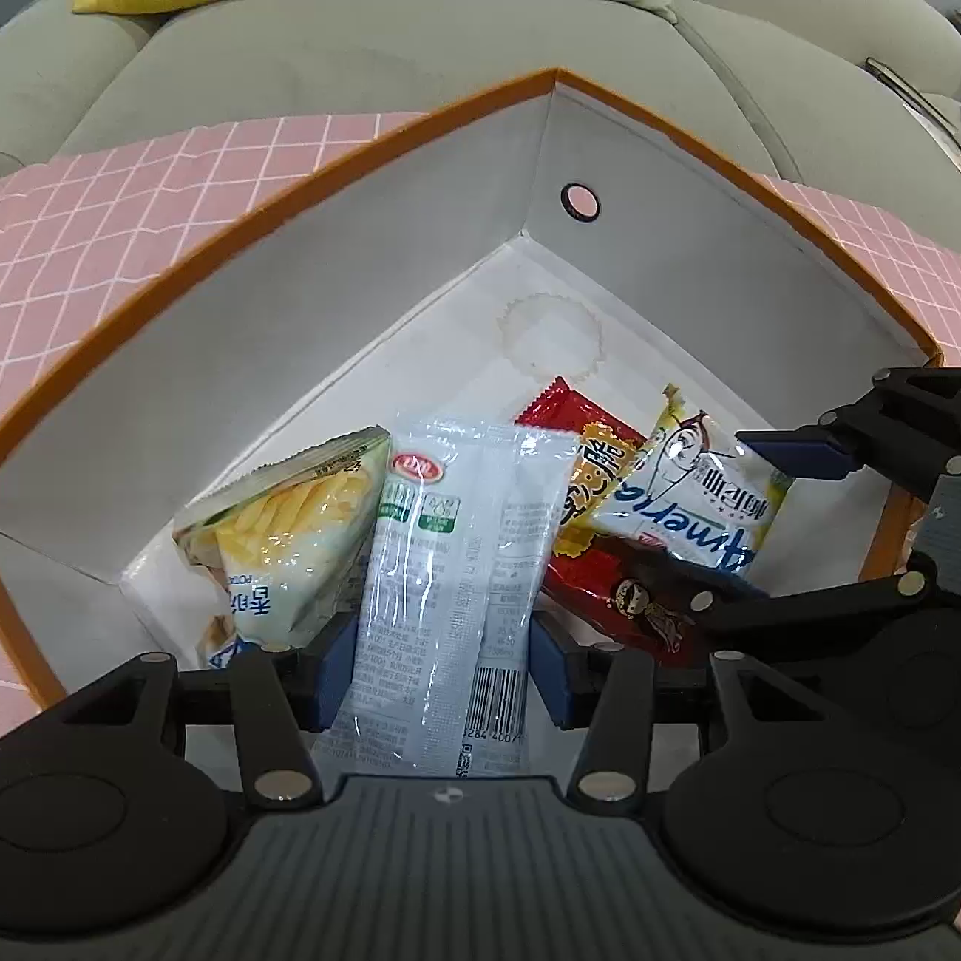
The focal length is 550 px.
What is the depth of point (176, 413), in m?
0.179
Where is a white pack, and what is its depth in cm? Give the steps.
Position in the image: (471, 502)
Edges: (365, 586), (529, 615)
Apparent size = sqrt((529 - 365)^2 + (615 - 586)^2) = 167 px
Real size ≈ 4.7 cm
Distance from the camera = focal length * real size / apparent size = 550 * 4.7 / 167 = 15.5 cm
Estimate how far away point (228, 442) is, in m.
0.220
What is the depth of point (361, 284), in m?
0.216
